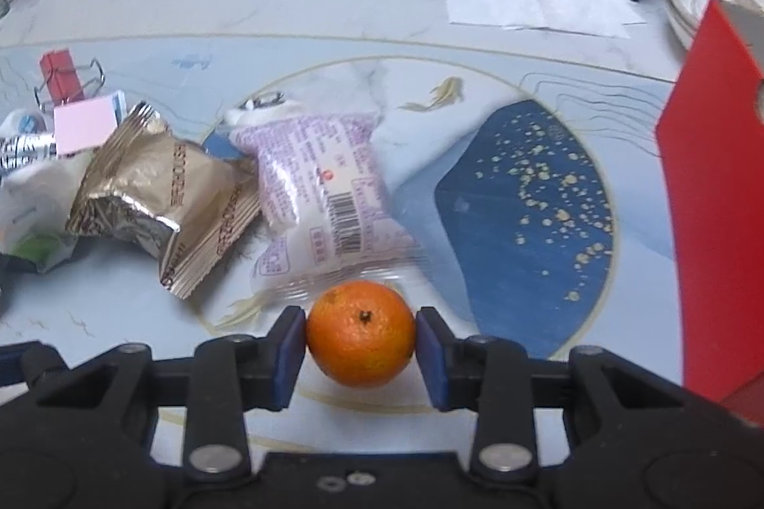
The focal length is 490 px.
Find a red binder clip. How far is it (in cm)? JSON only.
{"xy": [60, 75], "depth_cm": 29.2}
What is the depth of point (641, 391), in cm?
7.2
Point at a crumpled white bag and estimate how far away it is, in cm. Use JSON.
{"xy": [10, 207], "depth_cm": 19.1}
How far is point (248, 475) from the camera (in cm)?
5.3
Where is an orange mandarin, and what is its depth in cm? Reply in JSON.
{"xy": [361, 334], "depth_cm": 13.4}
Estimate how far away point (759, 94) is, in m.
0.167
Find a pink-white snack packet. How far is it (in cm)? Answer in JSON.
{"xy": [321, 180], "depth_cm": 21.6}
